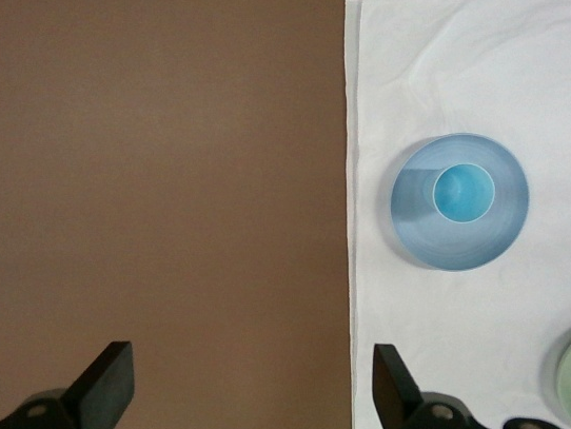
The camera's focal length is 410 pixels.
Which has the larger distance to the camera, the blue cup at [464, 193] or pixel [444, 412]?
Answer:
the blue cup at [464, 193]
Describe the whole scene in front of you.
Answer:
I'm looking down at a surface that is plain brown on the left and covered with white cloth on the right. A blue cup sits on a round blue dish on the cloth, and part of a pale green item shows at the right edge. My dark gripper fingers are visible along the bottom.
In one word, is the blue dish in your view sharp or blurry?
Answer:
Sharp
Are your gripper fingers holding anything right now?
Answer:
No, there is nothing between my gripper fingers.
